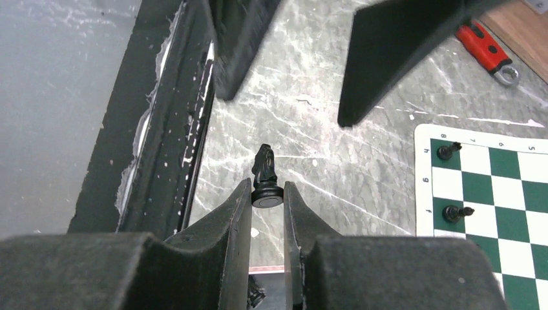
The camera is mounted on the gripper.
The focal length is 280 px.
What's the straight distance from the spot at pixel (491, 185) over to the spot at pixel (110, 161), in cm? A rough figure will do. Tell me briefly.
My estimate is 45 cm.
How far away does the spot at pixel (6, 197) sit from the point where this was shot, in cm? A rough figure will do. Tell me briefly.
It's 31 cm away.
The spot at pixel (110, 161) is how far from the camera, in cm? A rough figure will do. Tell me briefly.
Somewhere near 32 cm.
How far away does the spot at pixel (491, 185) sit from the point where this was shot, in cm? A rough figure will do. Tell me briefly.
Close to 33 cm.
